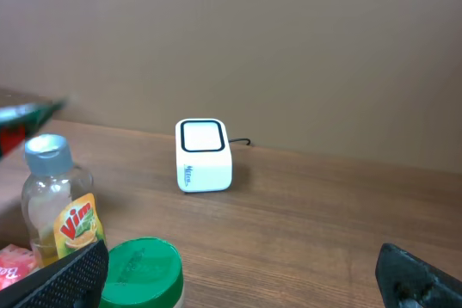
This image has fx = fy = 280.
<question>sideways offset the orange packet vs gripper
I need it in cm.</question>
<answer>22.9 centimeters left</answer>
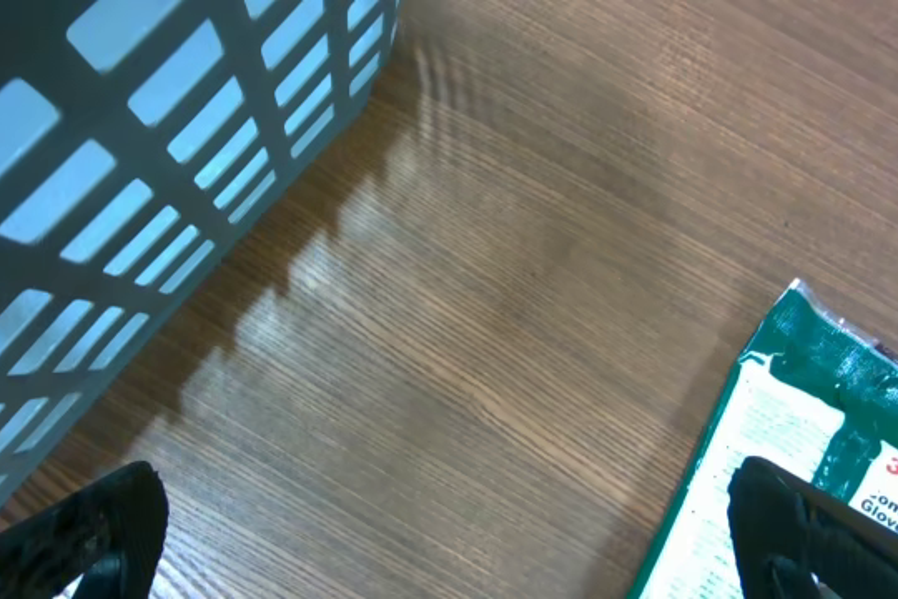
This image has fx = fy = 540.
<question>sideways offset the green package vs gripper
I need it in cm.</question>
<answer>18.3 centimeters right</answer>
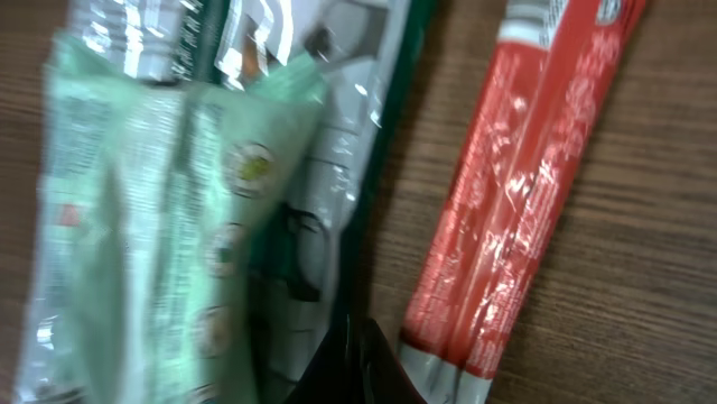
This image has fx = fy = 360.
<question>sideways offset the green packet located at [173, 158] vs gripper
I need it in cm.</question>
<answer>4.2 centimeters left</answer>
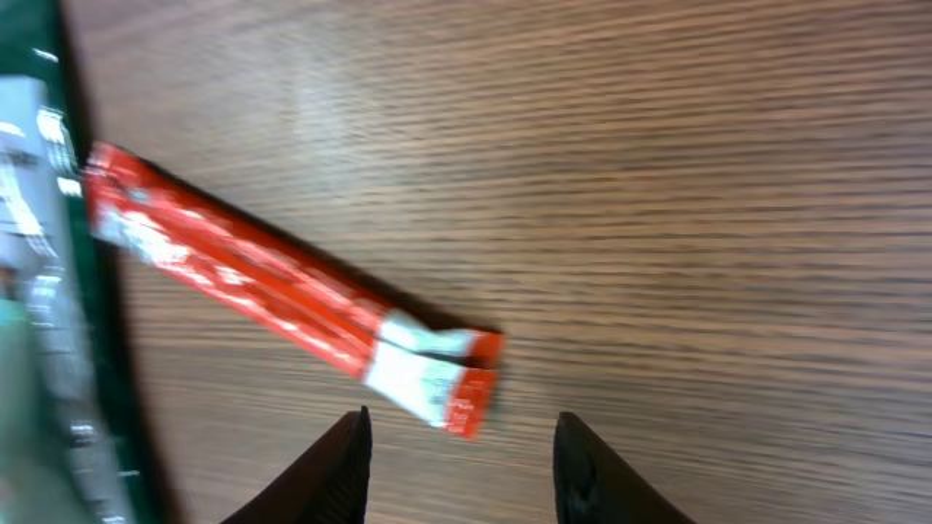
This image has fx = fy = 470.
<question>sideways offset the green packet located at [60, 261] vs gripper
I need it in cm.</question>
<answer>14.2 centimeters left</answer>
